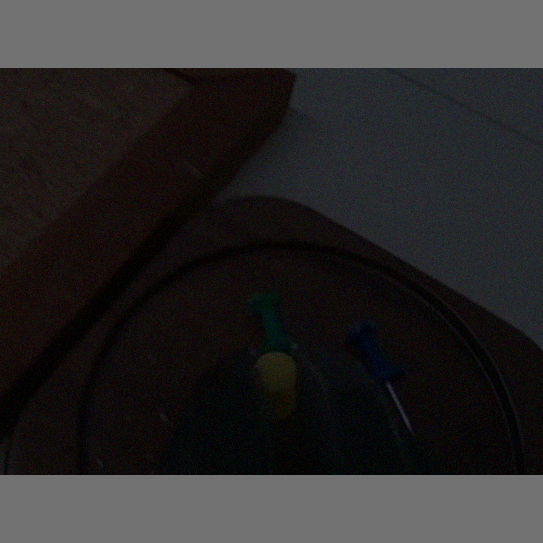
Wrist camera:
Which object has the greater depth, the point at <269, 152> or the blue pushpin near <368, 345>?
The point at <269, 152>.
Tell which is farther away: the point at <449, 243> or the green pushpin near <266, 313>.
The point at <449, 243>.
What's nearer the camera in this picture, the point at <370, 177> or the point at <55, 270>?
The point at <55, 270>.
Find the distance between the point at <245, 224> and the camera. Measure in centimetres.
13.9 centimeters.
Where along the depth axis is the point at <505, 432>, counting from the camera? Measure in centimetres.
12.3 centimeters.
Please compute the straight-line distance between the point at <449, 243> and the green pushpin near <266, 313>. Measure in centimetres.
5.7 centimeters.
